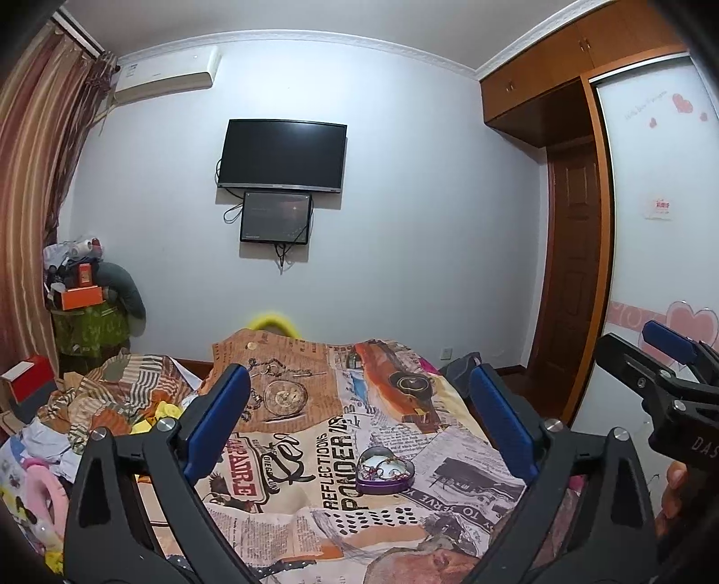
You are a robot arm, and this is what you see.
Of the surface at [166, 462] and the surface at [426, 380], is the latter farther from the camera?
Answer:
yes
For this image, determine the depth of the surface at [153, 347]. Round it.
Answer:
roughly 1.4 m
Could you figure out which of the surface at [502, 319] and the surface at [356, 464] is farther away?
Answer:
the surface at [502, 319]
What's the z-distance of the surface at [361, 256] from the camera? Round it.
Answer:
roughly 1.6 m
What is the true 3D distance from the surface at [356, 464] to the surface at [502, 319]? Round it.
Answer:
roughly 1.9 m
